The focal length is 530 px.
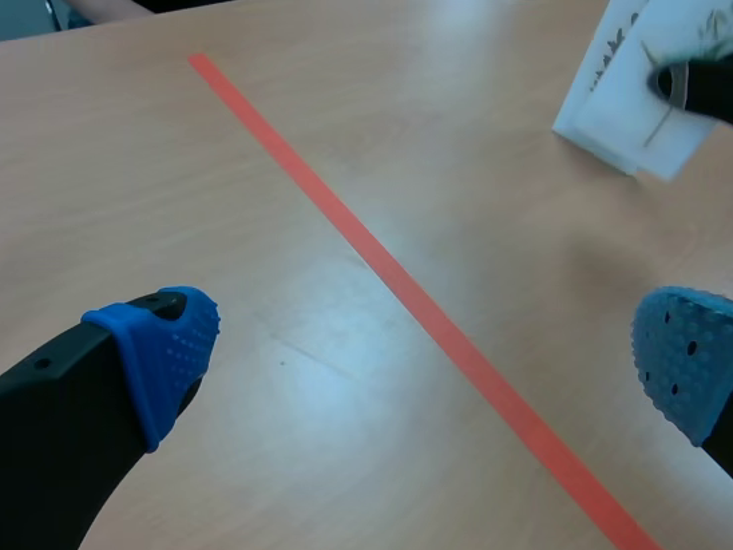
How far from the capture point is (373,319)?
0.348 m

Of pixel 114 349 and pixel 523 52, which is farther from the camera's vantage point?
pixel 523 52

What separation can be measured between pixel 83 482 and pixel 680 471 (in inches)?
12.86

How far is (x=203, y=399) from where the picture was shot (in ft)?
0.992

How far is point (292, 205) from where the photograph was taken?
41.0cm

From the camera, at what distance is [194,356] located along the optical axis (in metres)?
0.105

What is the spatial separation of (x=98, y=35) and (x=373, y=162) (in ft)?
1.057

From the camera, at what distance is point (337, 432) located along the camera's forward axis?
0.972 ft

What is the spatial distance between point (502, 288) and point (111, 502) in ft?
0.896

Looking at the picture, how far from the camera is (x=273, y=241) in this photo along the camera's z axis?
1.261 ft

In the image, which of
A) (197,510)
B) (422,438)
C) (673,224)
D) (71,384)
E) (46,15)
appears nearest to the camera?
(71,384)

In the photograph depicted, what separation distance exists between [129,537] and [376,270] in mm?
216

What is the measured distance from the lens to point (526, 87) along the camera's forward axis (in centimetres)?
56.2

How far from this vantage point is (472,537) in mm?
266

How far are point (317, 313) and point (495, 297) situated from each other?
126mm

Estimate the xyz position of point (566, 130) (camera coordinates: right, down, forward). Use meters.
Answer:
(0.194, -0.140, 0.504)

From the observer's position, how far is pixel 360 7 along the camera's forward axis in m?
0.641

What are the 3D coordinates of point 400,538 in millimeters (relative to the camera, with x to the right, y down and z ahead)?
(17, 135, 264)

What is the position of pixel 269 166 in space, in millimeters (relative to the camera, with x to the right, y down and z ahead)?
(-79, -89, 436)

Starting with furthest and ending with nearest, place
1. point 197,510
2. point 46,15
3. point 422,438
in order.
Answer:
point 46,15
point 422,438
point 197,510

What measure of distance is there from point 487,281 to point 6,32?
0.940 metres

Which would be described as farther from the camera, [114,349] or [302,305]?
[302,305]

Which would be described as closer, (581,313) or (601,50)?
(581,313)
